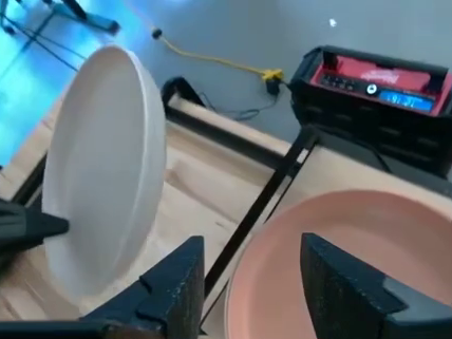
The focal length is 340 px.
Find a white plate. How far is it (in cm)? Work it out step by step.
Position in the image: (105, 165)
Edges: (84, 294), (125, 49)
Apparent size = sqrt((125 - 84)^2 + (294 - 49)^2) = 248 px
Real size: about 19.1 cm
Depth = focal length * real size / apparent size = 340 * 19.1 / 248 = 26.2 cm
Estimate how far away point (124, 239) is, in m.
0.23
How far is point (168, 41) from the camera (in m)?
2.07
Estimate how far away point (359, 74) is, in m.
1.03
